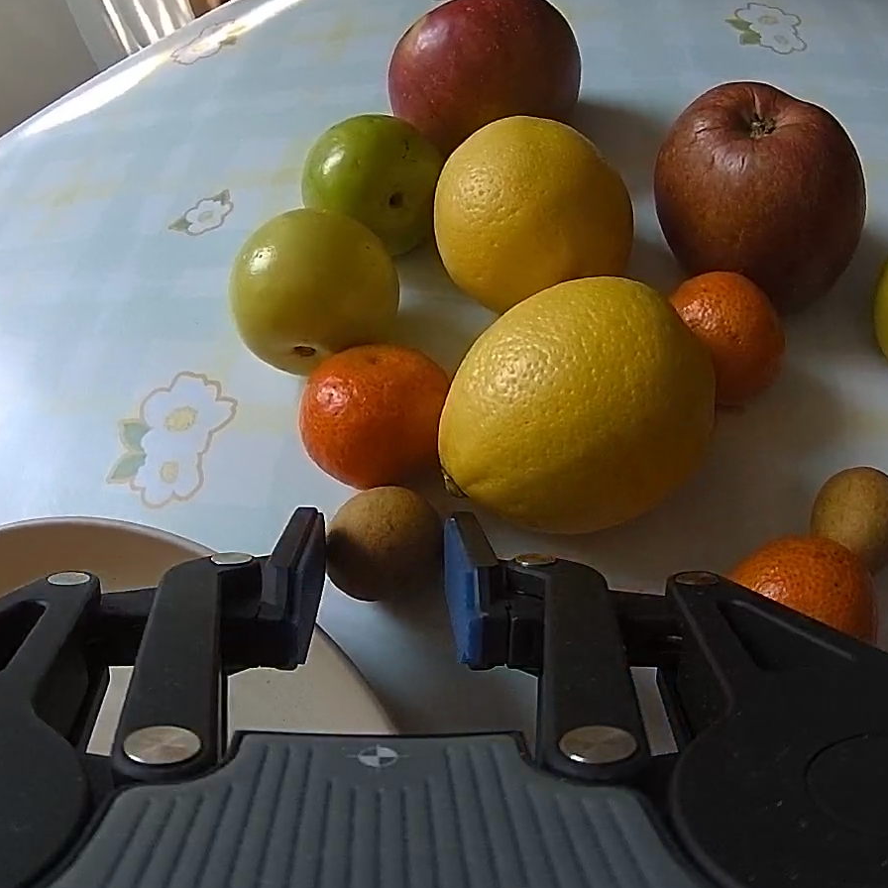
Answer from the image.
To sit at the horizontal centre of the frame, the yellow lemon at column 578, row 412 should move left.
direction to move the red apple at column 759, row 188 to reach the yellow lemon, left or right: left
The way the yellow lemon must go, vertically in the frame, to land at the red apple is up.
